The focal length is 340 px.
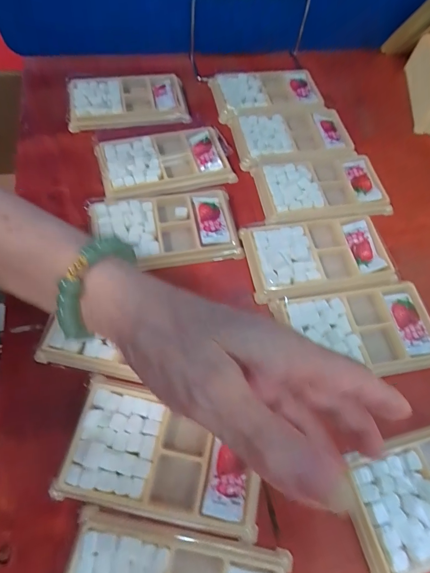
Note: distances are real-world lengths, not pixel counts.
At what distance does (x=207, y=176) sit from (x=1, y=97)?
19.39 inches

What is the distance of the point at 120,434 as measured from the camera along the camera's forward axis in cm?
23.7

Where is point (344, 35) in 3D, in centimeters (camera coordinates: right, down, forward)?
(21.2, -41.2, 55.4)

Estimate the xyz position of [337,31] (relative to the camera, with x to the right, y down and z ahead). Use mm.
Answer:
(196, -408, 538)

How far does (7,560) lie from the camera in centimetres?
20.8

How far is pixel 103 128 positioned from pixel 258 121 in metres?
0.18

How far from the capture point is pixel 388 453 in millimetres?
242

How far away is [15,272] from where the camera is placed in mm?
185

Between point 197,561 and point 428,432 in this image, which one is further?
point 428,432

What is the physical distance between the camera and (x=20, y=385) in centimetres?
25.8

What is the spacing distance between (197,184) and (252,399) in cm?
27.3

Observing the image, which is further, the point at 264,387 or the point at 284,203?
the point at 284,203

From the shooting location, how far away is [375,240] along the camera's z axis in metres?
0.33

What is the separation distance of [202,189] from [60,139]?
0.554 ft

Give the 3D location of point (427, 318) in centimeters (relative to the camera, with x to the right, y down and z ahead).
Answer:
(18.4, 2.8, 29.2)

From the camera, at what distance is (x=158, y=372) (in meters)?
0.13

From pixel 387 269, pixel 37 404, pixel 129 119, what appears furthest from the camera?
pixel 129 119

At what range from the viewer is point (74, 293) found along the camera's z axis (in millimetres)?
158

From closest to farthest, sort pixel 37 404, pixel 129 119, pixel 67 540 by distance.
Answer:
pixel 67 540 < pixel 37 404 < pixel 129 119

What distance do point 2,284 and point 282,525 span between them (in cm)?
24.1

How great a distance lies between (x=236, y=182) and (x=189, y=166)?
53 mm

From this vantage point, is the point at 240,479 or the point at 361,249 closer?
the point at 240,479

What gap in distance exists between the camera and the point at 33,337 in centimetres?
27.5
